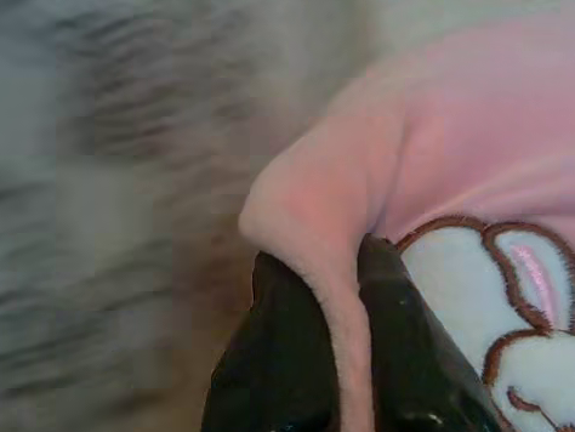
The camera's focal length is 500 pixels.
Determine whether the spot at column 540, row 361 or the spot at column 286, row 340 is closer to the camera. the spot at column 286, row 340
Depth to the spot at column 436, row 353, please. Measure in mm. roughly 62 millimetres
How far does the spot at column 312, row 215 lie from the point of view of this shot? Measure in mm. roughly 78 millimetres
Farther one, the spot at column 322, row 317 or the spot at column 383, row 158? the spot at column 383, row 158
